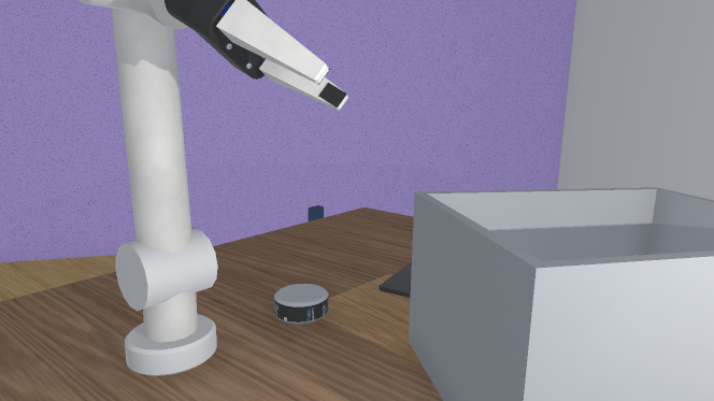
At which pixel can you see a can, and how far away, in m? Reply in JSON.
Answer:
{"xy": [301, 303], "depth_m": 0.717}

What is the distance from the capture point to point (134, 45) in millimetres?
541

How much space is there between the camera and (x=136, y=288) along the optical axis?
580mm

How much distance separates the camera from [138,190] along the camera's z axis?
572 mm

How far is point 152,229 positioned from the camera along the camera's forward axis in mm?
577

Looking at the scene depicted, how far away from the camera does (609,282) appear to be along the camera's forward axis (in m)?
0.353

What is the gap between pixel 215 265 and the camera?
0.621 metres

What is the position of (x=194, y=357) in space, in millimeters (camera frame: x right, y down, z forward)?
(-202, 197, 603)

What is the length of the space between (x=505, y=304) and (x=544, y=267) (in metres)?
0.060

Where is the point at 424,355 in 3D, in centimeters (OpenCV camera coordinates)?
(8.9, 20.2, 60.2)

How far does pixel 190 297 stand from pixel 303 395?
0.634 ft

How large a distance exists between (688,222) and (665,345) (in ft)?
1.123

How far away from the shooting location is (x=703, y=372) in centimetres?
39.2

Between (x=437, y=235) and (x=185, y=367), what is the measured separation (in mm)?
352

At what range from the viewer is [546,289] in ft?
1.126
